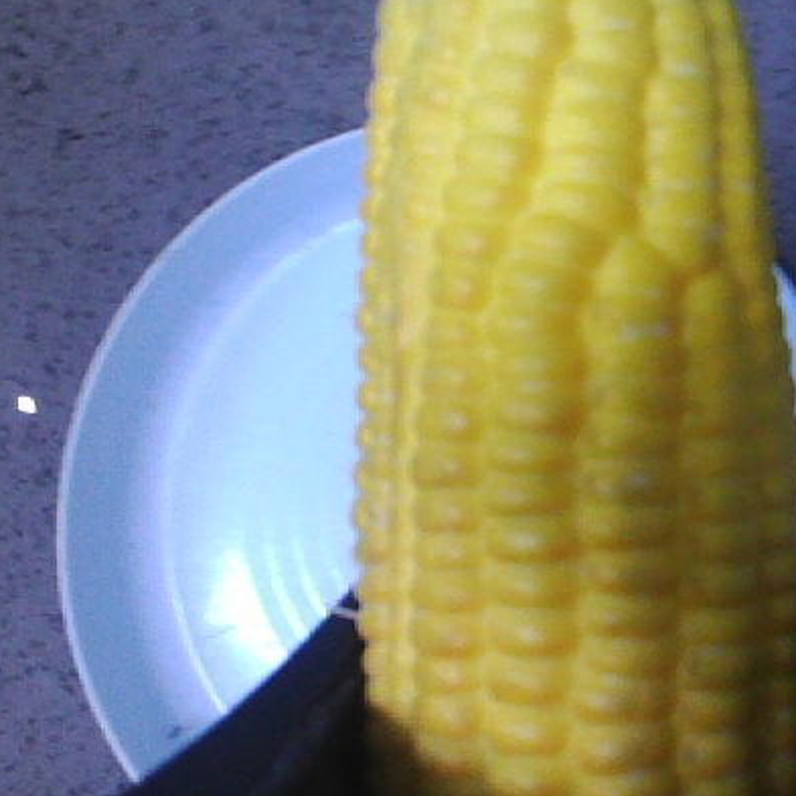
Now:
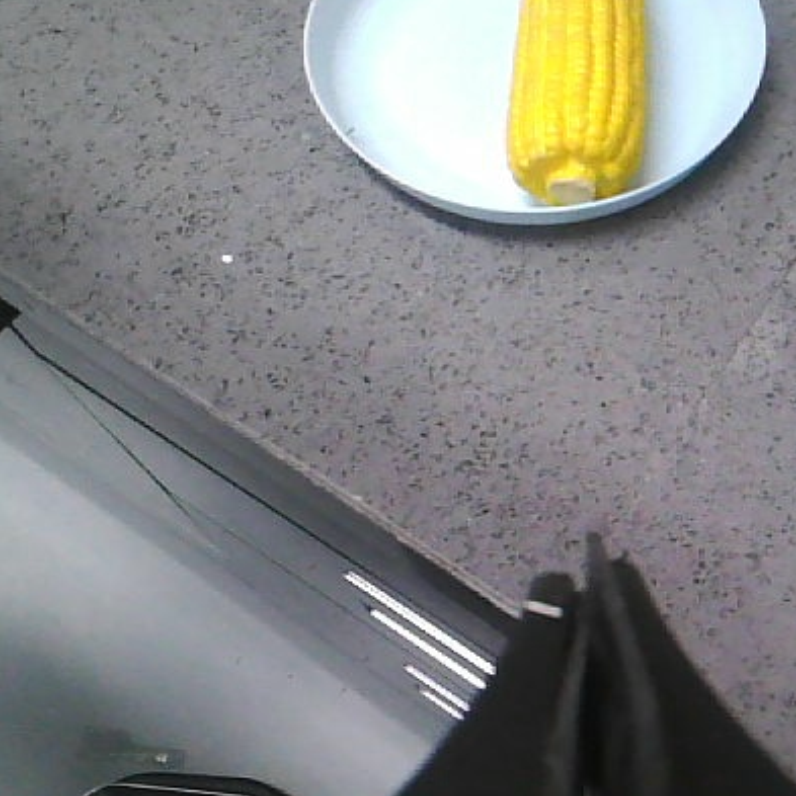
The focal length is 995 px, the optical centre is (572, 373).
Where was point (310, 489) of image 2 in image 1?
out of view
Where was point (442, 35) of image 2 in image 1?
[293, 460]
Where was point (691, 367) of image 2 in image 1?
out of view
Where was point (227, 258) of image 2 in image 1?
out of view
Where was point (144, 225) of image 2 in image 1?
out of view
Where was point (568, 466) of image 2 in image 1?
out of view
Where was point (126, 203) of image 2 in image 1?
out of view
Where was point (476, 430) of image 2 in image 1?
out of view
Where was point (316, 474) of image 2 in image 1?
out of view
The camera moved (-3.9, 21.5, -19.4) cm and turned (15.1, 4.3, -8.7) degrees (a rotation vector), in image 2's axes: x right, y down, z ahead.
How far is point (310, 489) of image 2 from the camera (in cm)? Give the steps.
Match in image 1: out of view, so can't triangulate
Depth ~ 34.2 cm
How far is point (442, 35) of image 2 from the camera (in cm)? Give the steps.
Match in image 1: (293, 460)
Lens distortion: small
Without the rotation = (293, 460) rotated by (-15.1, -4.3, 8.7) degrees = (161, 688)
Parallax in y = 688 - 35 = 653 px
Pixels from centre = 688 - 373 = 315 px
Depth = (focal length * move down - pixels from centre * move ahead) / parallax = (995 * 21.5 - 315 * (-19.4)) / 653 = (21392.5 - (-6111)) / 653 = 27503.5 / 653 = 42.1 cm
